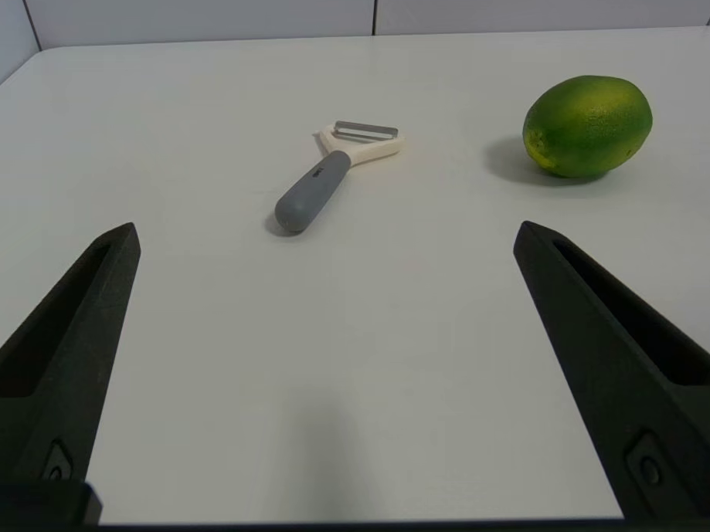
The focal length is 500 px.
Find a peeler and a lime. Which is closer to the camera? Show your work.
Peeler: at (359, 143), depth: about 38.6 cm
Lime: at (589, 117), depth: about 30.2 cm
Compare the depths: 30.2 < 38.6
Closer to the camera: lime
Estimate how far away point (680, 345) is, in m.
0.080
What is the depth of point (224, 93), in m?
0.475
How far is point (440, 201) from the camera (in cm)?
32.9
